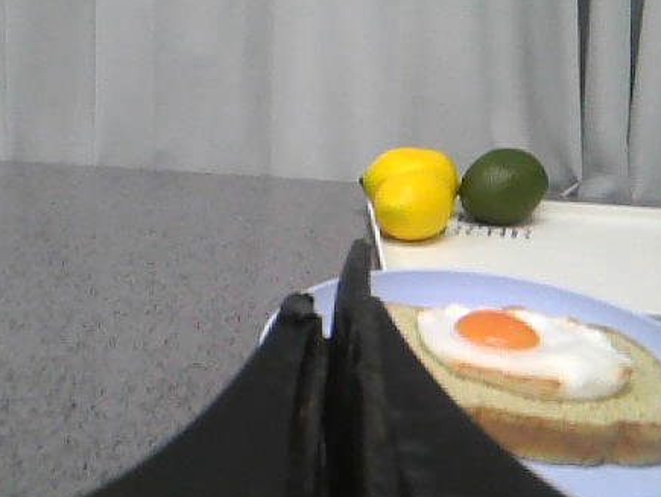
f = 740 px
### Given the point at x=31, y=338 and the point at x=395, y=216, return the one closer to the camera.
point at x=31, y=338

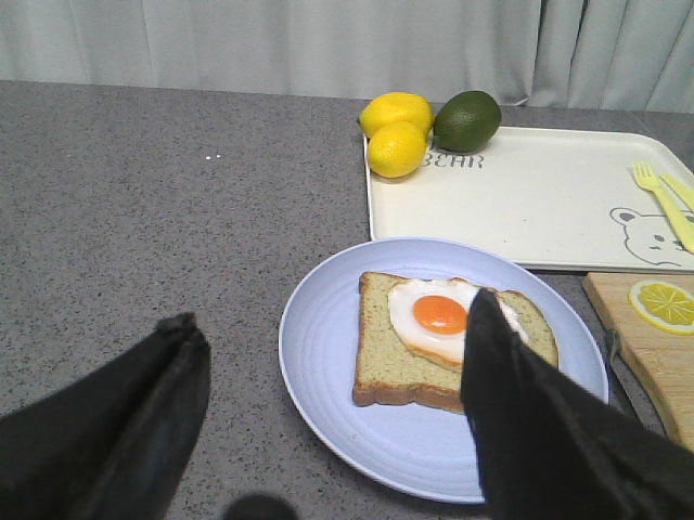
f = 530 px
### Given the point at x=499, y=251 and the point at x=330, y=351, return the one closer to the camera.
point at x=330, y=351

